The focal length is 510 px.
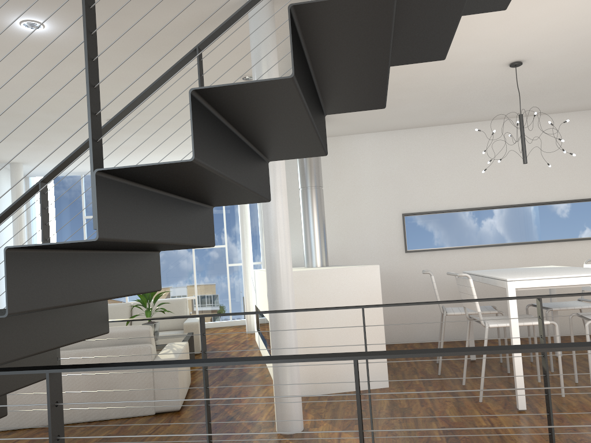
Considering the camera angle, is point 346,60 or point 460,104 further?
point 460,104

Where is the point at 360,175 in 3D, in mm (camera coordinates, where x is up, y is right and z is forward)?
(623, 683, 5378)

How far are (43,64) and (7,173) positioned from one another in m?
3.89

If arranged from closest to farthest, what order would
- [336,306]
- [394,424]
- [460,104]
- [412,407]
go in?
1. [394,424]
2. [412,407]
3. [336,306]
4. [460,104]

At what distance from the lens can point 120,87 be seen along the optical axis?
4.13 meters

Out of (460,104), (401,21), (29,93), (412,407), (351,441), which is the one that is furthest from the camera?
(460,104)

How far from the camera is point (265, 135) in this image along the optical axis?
5.45 ft

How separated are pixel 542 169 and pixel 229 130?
4.49 meters

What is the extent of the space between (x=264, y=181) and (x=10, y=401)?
7.69 ft

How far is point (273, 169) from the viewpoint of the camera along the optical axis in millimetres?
2782

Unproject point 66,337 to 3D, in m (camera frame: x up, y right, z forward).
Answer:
(-0.37, -0.84, 1.87)

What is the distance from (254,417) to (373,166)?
3.13 m

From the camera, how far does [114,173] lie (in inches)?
49.8

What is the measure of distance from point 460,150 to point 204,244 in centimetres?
395

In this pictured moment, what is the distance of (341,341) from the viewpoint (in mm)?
3494

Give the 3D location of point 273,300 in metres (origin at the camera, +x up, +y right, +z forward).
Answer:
(-0.35, -0.12, 2.75)

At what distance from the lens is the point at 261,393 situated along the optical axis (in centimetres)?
359

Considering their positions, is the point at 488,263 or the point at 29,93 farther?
the point at 488,263

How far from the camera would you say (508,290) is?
2.84m

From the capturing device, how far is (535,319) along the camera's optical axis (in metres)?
3.15

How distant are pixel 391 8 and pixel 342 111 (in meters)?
0.82

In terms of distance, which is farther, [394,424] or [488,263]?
[488,263]

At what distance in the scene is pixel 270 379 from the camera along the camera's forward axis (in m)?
4.02
